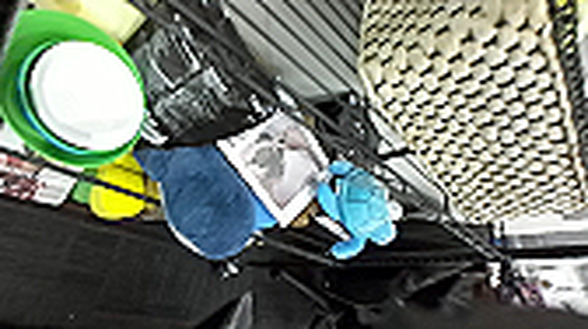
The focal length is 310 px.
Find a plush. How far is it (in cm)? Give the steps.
Position in the image: (218, 215)
Edges: (162, 150), (242, 248)
Span in the image = sqrt((242 - 162)^2 + (248 - 150)^2) = 127 px
Real span: about 23.5 cm
Distance from the camera = focal length * real span / span in the image = 310 * 23.5 / 127 = 57.4 cm
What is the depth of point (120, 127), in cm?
43.1
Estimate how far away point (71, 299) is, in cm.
93.7
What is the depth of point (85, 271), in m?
0.981
